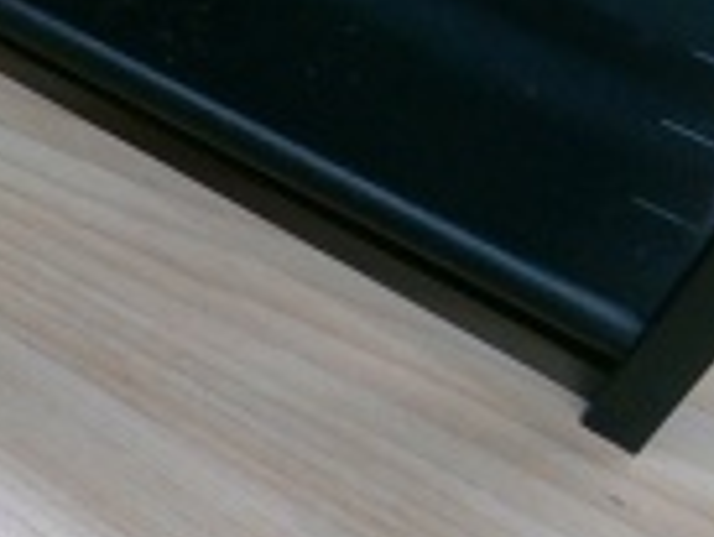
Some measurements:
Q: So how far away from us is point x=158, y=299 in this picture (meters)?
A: Approx. 0.260 m
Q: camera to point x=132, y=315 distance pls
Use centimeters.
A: Approx. 25.3 cm
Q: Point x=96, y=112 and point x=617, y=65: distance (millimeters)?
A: Approx. 186 mm
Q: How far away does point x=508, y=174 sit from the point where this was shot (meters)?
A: Approx. 0.326 m
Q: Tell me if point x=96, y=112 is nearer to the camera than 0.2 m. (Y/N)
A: N
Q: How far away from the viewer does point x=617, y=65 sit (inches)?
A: Approx. 16.0 in
